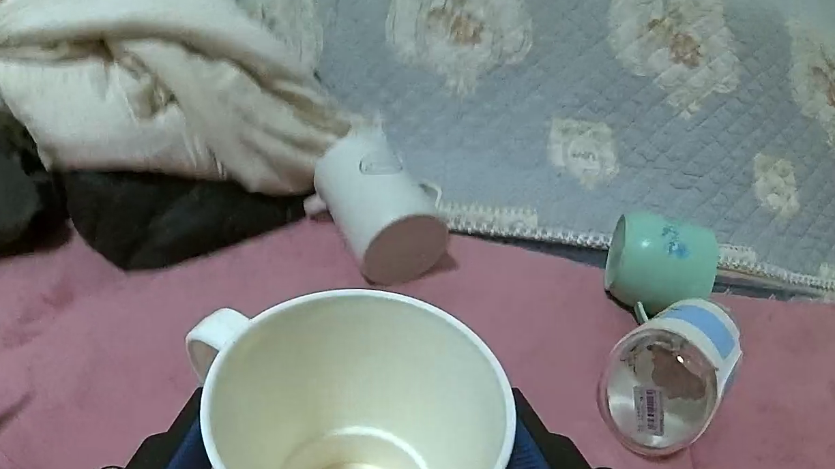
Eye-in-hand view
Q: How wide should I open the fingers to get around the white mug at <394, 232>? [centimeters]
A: 7.1
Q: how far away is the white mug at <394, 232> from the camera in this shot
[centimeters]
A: 29.8
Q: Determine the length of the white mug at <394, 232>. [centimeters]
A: 13.2
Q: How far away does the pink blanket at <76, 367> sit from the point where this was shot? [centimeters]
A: 23.5
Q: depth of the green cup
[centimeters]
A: 27.0
